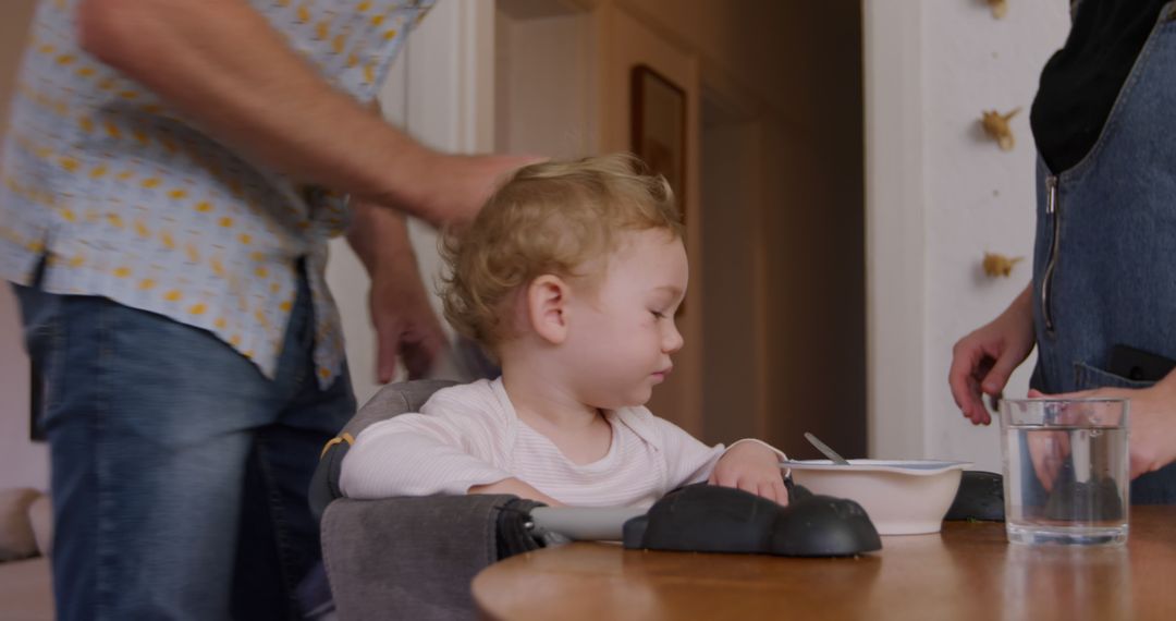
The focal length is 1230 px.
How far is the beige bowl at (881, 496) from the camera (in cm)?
86.7
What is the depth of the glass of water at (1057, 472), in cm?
82.3
